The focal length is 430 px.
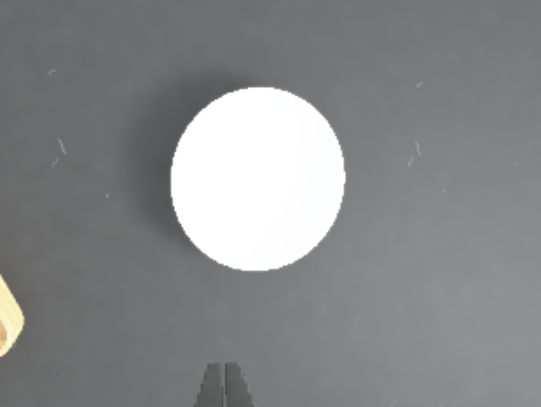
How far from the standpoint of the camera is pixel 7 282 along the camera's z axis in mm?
281

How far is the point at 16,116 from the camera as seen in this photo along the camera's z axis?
277mm

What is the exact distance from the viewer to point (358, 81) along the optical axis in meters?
0.36

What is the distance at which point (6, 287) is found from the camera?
0.28m

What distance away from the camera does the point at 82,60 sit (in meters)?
0.29

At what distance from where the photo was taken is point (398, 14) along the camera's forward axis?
36.3cm

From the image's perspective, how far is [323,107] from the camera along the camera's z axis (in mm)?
349

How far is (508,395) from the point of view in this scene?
1.435 feet

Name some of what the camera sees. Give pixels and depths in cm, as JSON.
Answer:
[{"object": "bowl", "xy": [257, 179], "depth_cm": 33.2}]
